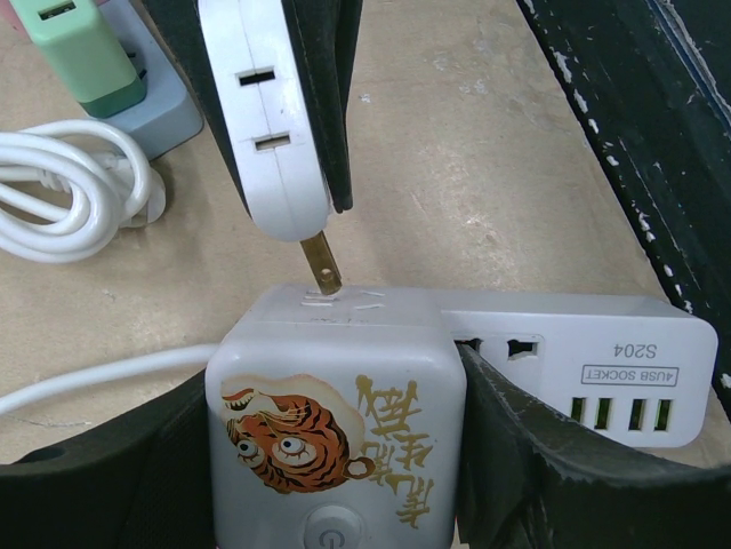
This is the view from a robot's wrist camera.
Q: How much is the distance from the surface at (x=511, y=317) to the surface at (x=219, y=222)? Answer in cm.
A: The real-world distance between the surface at (x=511, y=317) and the surface at (x=219, y=222) is approximately 14.0 cm.
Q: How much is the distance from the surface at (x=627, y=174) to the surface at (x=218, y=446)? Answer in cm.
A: The real-world distance between the surface at (x=627, y=174) and the surface at (x=218, y=446) is approximately 21.7 cm.
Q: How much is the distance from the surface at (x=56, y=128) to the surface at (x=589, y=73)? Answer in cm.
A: The real-world distance between the surface at (x=56, y=128) and the surface at (x=589, y=73) is approximately 24.9 cm.
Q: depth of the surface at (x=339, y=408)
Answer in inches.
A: The distance between the lens and the surface at (x=339, y=408) is 4.0 in.
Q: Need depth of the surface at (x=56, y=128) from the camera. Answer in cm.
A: The surface at (x=56, y=128) appears at a camera distance of 20.6 cm.
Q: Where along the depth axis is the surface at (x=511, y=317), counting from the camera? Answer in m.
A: Looking through the camera, the surface at (x=511, y=317) is about 0.163 m away.
